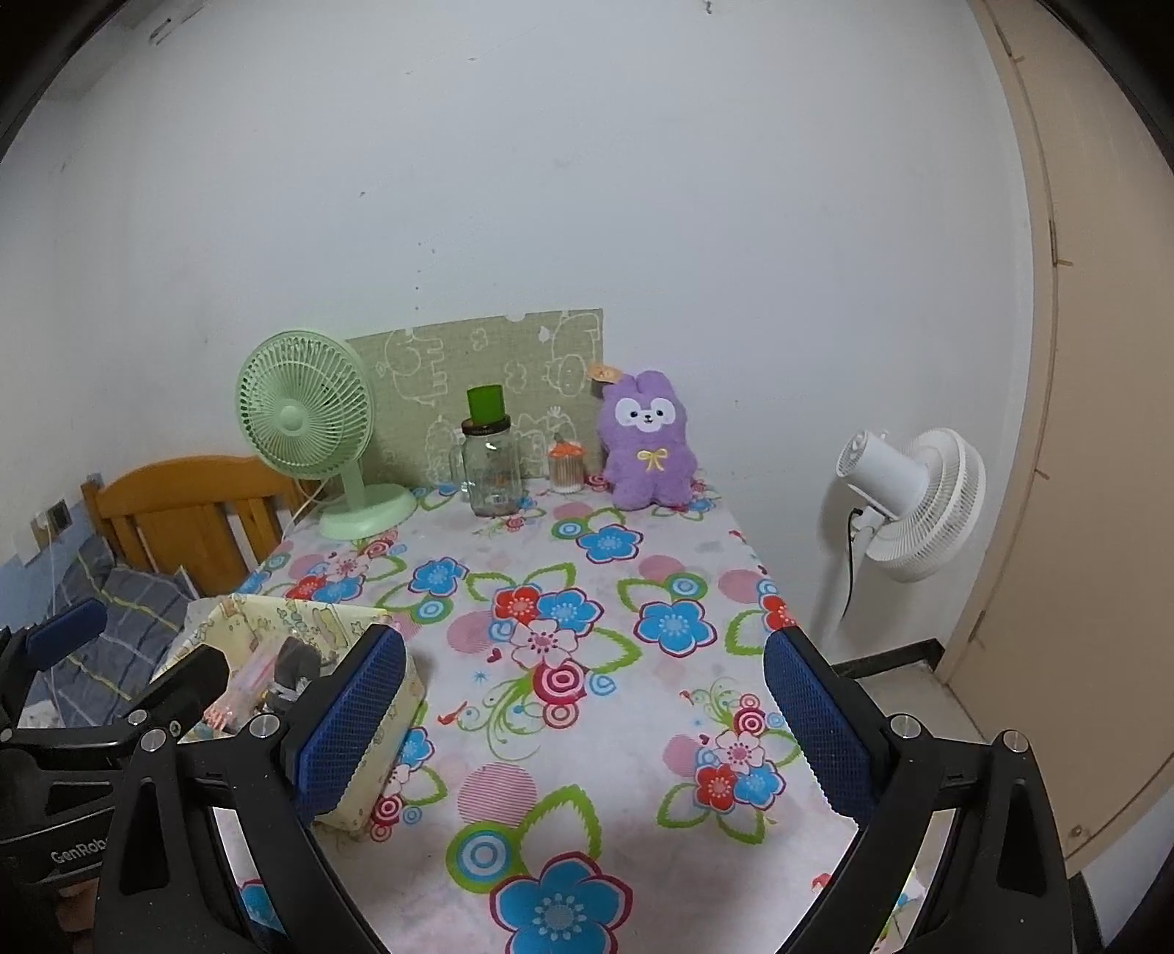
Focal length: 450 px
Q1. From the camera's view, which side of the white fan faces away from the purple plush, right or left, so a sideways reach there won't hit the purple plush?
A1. Right

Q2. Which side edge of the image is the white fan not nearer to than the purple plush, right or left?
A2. Left

